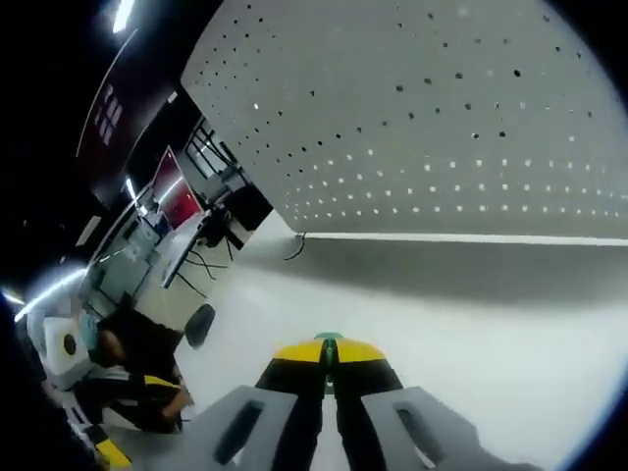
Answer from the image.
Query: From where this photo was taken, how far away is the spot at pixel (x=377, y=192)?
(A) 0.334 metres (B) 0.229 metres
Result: (B) 0.229 metres
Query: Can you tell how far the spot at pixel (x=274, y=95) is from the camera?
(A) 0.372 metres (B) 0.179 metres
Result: (B) 0.179 metres
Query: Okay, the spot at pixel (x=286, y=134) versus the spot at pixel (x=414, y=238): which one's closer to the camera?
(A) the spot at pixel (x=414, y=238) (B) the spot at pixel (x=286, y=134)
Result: (B) the spot at pixel (x=286, y=134)
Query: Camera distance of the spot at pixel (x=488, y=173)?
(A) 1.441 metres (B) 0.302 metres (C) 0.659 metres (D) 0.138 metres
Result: (D) 0.138 metres
